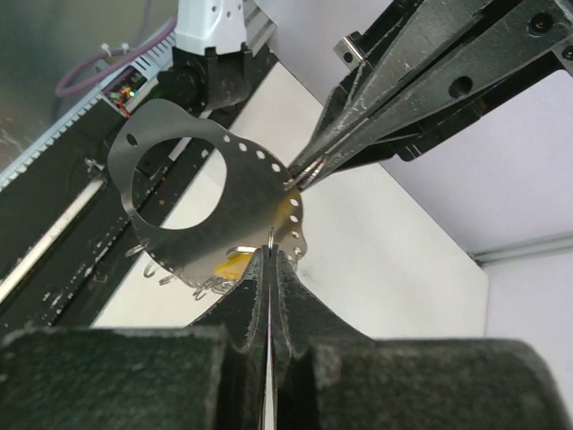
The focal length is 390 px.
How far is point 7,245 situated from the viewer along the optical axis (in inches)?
14.40

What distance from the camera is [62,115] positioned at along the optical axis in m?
0.431

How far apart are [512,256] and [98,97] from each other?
91.5cm

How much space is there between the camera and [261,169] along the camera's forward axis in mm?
169

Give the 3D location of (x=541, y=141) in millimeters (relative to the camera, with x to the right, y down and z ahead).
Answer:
(453, -131, 696)

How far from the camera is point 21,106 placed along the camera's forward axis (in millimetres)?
407

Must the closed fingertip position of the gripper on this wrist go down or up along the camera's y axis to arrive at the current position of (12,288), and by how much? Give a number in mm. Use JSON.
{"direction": "down", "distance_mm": 55}

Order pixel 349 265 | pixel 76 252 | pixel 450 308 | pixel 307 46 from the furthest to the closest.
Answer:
1. pixel 450 308
2. pixel 307 46
3. pixel 349 265
4. pixel 76 252

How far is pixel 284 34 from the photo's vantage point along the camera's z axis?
2.353ft

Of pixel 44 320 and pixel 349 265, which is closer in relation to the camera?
pixel 44 320

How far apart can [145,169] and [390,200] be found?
0.493m

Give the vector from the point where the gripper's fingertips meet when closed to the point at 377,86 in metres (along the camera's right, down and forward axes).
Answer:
(0.045, -0.071, 0.015)

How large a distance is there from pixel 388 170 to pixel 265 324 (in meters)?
0.839

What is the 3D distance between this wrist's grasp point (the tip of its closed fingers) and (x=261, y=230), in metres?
0.027

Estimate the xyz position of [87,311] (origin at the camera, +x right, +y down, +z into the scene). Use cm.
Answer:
(-21.3, 10.3, 40.4)

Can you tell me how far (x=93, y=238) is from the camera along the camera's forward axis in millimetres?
418

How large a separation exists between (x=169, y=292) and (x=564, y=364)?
70.8 cm

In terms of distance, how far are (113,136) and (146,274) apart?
172 mm

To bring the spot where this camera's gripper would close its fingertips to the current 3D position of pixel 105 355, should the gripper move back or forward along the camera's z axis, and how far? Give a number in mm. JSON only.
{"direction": "back", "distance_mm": 118}

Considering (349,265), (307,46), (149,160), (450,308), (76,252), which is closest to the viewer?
(76,252)

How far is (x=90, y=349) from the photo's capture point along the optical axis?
3.2 cm

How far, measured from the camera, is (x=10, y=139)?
39.2cm

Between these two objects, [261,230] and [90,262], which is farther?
[90,262]

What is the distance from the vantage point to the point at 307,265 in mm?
602

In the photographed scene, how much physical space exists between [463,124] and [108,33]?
47.8cm

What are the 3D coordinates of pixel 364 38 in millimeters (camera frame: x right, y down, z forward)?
(43, -97, 213)

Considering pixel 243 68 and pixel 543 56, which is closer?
pixel 543 56
